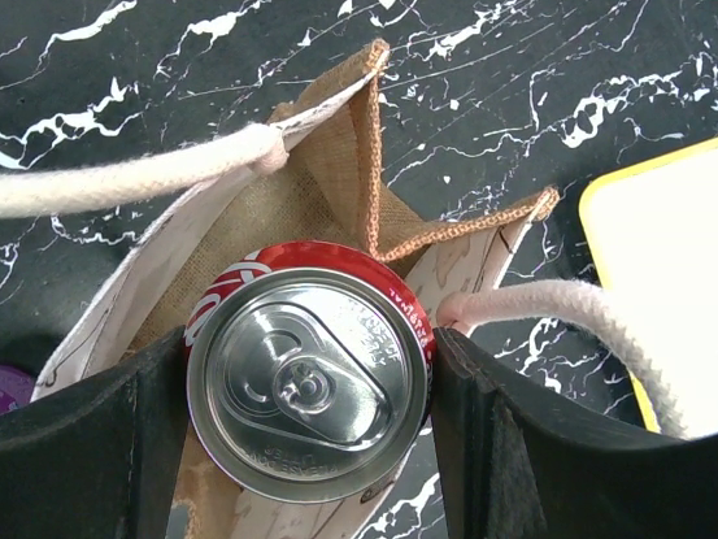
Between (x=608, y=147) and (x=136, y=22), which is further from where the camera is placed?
(x=608, y=147)

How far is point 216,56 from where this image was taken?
0.988 feet

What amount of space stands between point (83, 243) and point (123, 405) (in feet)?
0.765

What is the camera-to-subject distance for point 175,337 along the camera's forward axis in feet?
0.425

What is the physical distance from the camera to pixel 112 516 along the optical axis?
84 mm

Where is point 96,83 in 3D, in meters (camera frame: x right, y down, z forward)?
(-0.150, -0.106, 0.287)

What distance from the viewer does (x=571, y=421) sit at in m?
0.079

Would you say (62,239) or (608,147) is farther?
(608,147)

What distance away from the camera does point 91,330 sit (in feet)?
0.507

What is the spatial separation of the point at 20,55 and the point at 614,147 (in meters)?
0.381

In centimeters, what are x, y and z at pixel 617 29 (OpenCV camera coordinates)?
(18.1, -16.8, 36.2)

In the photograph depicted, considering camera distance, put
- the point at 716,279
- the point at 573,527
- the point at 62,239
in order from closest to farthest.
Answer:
the point at 573,527, the point at 62,239, the point at 716,279

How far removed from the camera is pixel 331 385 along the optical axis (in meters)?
0.113

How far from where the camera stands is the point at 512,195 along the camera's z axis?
349 millimetres

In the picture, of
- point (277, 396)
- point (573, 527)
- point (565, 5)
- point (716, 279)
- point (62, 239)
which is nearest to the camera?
point (573, 527)

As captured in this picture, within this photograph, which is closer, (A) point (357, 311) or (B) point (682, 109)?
(A) point (357, 311)

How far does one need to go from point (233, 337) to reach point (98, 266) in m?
0.218

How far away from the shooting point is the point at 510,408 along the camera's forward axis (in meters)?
0.085

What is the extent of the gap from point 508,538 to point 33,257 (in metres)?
0.295

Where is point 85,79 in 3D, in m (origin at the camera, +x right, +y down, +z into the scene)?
(-0.156, -0.108, 0.285)

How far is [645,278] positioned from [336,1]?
0.260 m

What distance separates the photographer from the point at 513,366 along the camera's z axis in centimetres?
35.4

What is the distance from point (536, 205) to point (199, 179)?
9.7 centimetres
